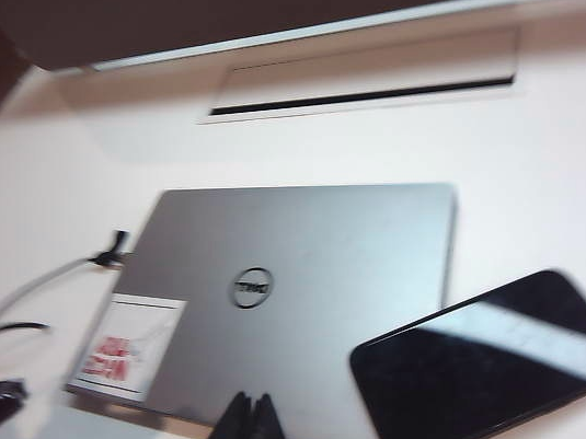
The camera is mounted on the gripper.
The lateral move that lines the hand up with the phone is 0.12 m to the right.
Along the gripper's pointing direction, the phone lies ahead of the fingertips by 0.17 m.
